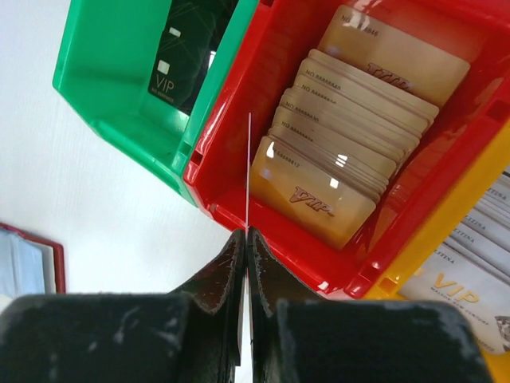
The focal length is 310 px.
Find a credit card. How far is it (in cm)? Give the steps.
Pixel: (356, 39)
Edge pixels: (329, 26), (458, 86)
Span in pixels = sqrt((458 - 329)^2 + (86 - 26)^2) = 142 px
Real span: about 8.3 cm
Distance from the camera = focal length * real span / span in pixels = 310 * 8.3 / 142 = 18.1 cm
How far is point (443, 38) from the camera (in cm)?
16.4
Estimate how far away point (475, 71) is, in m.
0.164
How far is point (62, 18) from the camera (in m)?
0.301
